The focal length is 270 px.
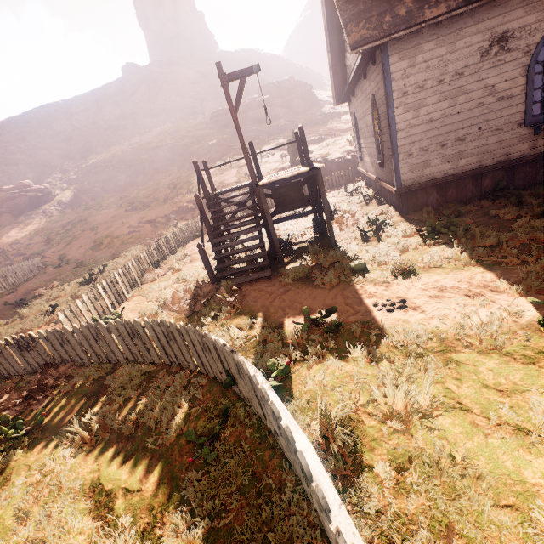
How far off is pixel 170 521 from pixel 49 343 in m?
5.11

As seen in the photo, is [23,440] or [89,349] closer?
[23,440]

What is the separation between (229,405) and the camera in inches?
137

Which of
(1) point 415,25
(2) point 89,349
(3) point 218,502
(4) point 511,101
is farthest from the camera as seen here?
(4) point 511,101

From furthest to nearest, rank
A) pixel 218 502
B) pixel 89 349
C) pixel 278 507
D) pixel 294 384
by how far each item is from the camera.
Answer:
pixel 89 349, pixel 294 384, pixel 218 502, pixel 278 507

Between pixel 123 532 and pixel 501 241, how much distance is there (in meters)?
7.29

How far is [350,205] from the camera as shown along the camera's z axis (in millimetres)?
12672

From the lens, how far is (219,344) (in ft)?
11.6

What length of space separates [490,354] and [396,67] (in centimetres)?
796

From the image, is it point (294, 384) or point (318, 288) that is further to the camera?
point (318, 288)

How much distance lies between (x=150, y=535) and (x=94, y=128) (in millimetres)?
70393

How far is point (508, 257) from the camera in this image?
5.11 metres

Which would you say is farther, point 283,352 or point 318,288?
point 318,288

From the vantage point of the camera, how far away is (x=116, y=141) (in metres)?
53.9

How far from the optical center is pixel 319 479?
1.85 m

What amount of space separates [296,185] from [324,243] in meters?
2.06

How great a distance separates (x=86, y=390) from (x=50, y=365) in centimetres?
119

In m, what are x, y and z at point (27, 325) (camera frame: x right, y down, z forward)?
(-8.37, 1.85, 9.31)

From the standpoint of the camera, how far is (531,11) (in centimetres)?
671

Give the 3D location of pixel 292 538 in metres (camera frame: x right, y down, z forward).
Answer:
(0.18, 2.24, 2.29)

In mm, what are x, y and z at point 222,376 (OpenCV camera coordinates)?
(-751, 1572, 4105)

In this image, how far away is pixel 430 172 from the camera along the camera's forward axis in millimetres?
8508

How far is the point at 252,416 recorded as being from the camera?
3.54m
